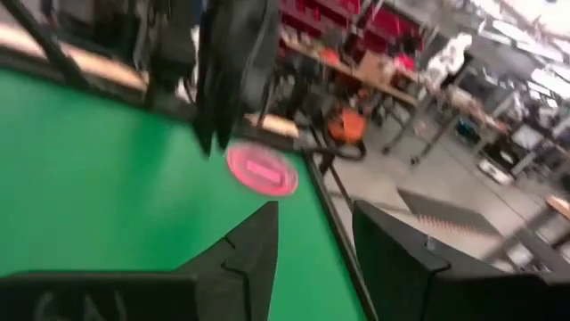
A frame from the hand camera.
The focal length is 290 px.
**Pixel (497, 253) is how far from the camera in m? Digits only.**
2.38

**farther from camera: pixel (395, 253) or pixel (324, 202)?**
pixel (324, 202)

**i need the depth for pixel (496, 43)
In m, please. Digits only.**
5.00

